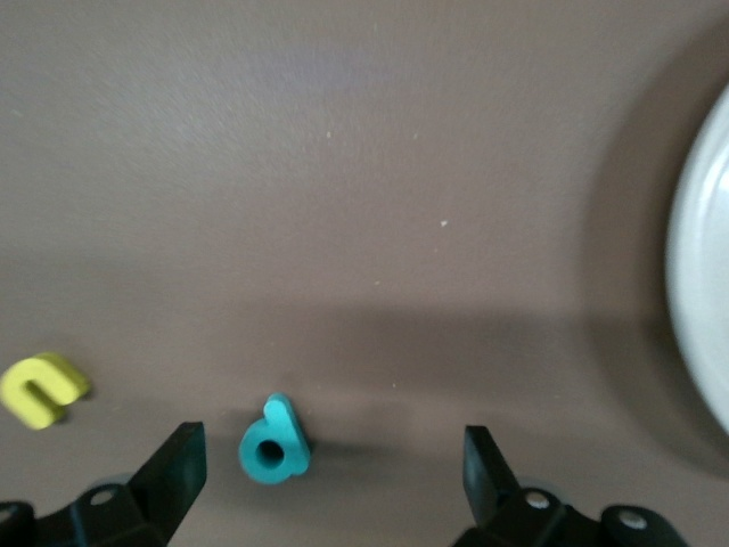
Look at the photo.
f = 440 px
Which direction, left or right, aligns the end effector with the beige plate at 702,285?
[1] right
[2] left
[1] right
